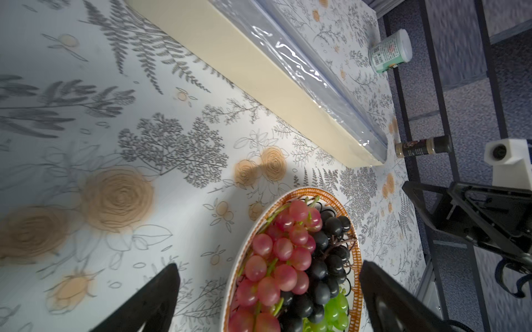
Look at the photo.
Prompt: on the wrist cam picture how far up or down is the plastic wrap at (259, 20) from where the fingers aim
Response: 118 millimeters up

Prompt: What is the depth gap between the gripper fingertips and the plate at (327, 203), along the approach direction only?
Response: 121 millimeters

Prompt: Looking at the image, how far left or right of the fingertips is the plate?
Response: 72 millimeters to the right

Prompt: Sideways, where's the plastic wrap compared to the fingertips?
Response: 7 millimeters to the left

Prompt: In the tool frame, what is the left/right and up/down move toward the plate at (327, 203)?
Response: 72 millimeters to the right, 54 millimeters down

